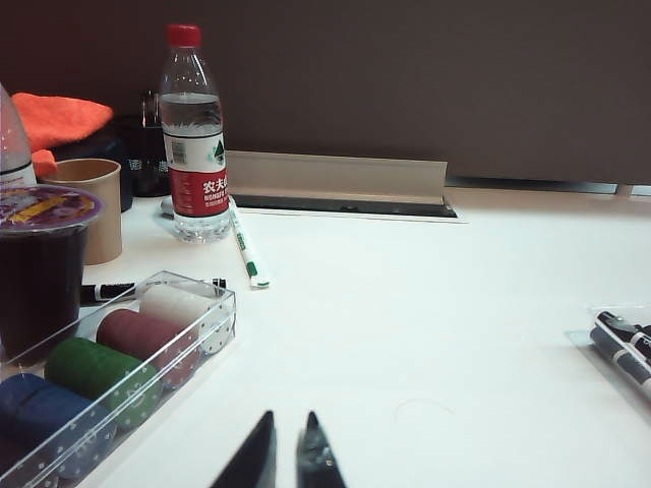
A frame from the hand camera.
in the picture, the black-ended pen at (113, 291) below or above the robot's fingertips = above
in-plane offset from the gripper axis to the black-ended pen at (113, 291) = left: 19.0 cm, then down: 15.7 cm
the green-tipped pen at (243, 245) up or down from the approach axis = down
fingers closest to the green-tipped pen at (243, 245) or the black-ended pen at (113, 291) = the black-ended pen
